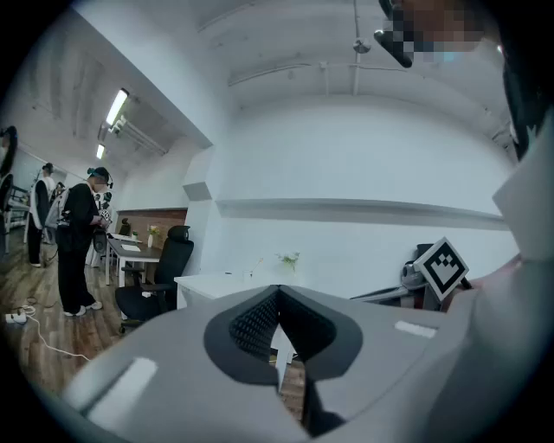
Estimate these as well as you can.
Pixel x=234, y=278 sits 104 centimetres from the camera.
Looking through the camera, pixel x=167, y=194 is about 177 centimetres away.
The cup located at x=248, y=273 and pixel x=260, y=114 differ in depth, and the closer of them is the cup located at x=248, y=273.
Looking at pixel x=233, y=247 and pixel x=175, y=166, the camera sits closer to pixel x=233, y=247.
Between pixel x=173, y=131 and pixel x=391, y=260, the object deeper in the scene is pixel x=173, y=131.
The direct distance between the cup located at x=248, y=273 and pixel x=233, y=247 works out to 46 centimetres.
